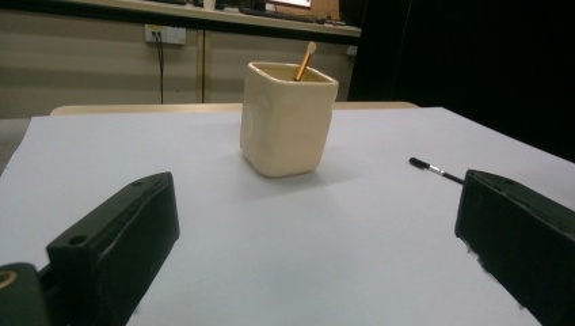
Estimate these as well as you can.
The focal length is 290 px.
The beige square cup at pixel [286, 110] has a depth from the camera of 285mm.
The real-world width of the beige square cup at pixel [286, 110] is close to 96mm.
